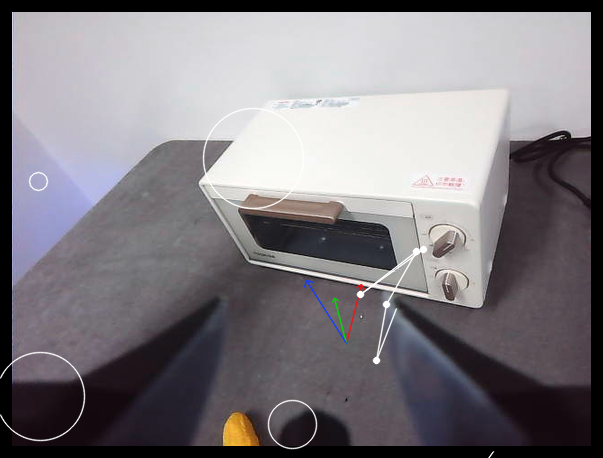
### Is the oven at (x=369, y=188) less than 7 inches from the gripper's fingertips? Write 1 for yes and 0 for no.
0

